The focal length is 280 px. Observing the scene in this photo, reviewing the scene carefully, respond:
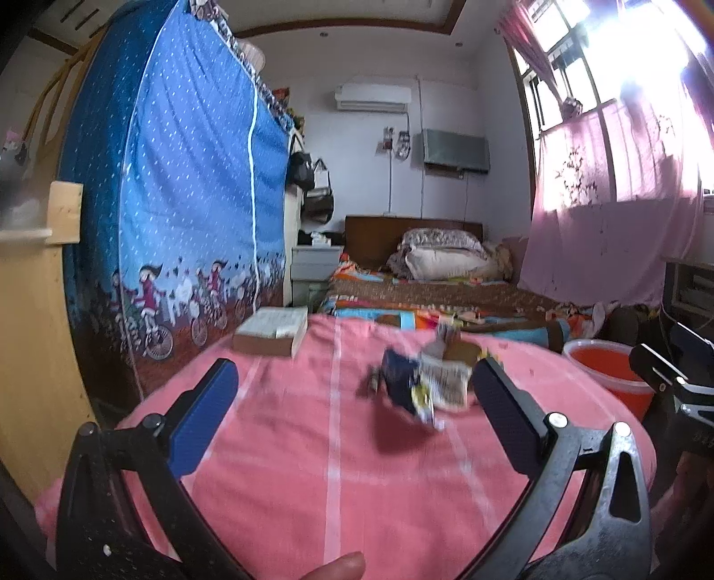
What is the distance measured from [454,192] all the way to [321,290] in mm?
1722

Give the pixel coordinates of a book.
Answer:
[271,332]

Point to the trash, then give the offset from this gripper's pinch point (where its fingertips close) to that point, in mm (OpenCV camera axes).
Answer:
(424,383), offset (69, 61, 115)

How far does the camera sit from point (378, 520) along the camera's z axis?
0.13 m

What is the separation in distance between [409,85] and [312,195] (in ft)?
5.67

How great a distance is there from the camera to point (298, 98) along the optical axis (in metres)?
2.54

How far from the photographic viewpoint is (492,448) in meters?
0.18

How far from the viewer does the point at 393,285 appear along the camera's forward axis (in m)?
1.82

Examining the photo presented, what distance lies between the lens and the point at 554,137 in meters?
1.36

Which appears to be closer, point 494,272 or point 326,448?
point 326,448

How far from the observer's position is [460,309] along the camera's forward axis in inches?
46.52

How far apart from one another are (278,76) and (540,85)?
110.08 inches

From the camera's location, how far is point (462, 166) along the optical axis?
2.51 m

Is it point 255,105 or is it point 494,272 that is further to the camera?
point 494,272

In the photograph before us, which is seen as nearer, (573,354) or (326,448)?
(326,448)

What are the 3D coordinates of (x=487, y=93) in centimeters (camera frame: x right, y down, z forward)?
(148.6, -210.1, 221.0)

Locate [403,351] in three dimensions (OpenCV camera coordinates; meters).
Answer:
(0.074, 0.096, 0.383)

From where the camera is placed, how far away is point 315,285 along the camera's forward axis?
2.28 meters

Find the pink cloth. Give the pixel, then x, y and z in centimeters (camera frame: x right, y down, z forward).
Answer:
(276, 446), at (-6.3, 13.6, 19.6)

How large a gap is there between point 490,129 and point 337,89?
1678 mm
